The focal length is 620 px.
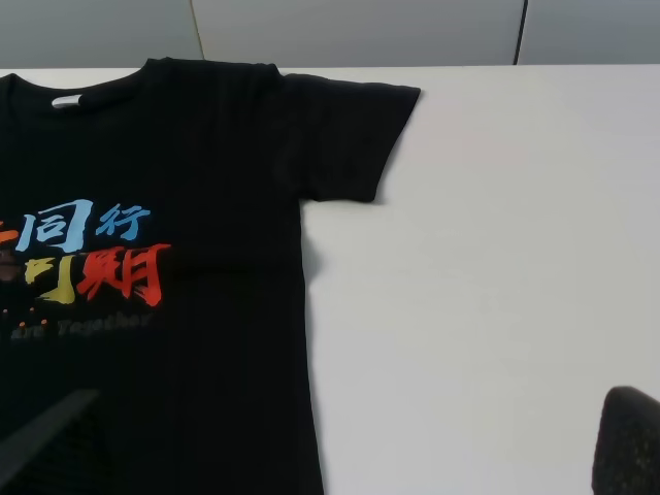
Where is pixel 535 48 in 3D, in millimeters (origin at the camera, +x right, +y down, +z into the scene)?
(238, -233, 718)

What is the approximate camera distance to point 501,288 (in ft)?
1.51

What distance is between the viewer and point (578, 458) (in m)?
0.37

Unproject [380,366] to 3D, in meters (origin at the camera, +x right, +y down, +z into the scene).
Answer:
(0.036, 0.078, 0.422)

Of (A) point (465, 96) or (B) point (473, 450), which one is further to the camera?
(A) point (465, 96)

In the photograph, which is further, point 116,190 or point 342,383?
point 116,190

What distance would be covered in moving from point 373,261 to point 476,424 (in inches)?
5.87

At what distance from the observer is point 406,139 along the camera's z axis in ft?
1.91

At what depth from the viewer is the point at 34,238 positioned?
0.52 metres

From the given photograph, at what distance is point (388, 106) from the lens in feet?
2.01

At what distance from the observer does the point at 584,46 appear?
71.3 cm

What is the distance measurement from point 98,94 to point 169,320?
304mm

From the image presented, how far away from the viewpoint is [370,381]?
0.42 m

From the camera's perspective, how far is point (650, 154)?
0.55 metres

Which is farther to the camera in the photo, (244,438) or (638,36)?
(638,36)

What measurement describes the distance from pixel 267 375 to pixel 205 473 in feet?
0.24

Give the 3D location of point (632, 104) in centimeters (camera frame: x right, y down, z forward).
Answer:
(29.0, -14.0, 59.7)

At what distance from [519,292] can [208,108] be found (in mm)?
353

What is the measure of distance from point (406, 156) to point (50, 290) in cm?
31.9

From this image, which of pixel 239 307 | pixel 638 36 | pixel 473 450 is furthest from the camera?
pixel 638 36

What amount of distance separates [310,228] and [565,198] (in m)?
0.21

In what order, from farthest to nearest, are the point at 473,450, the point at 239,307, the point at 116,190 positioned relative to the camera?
the point at 116,190 > the point at 239,307 > the point at 473,450

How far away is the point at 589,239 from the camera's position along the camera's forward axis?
487mm
